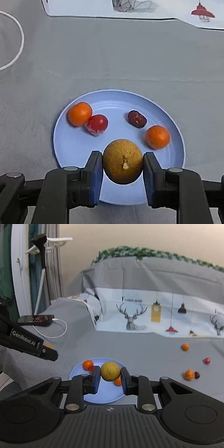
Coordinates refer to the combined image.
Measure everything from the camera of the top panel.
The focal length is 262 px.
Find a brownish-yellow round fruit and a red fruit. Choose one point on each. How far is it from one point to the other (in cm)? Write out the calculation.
Brownish-yellow round fruit: at (123, 166), depth ≈ 12.8 cm
Red fruit: at (97, 123), depth ≈ 38.2 cm
Gap in the image plane ≈ 4.0 cm
Depth gap = 38.2 − 12.8 = 25.4 cm
Total distance = √(gap in the image plane² + depth gap²) = √(4.0² + 25.4²) = 25.7 cm
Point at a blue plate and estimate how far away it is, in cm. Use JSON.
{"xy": [76, 159], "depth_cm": 35.8}
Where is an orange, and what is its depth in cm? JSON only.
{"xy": [79, 114], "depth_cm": 38.0}
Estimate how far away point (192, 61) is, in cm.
57.8
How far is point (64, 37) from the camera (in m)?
0.537
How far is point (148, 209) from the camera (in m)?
0.338
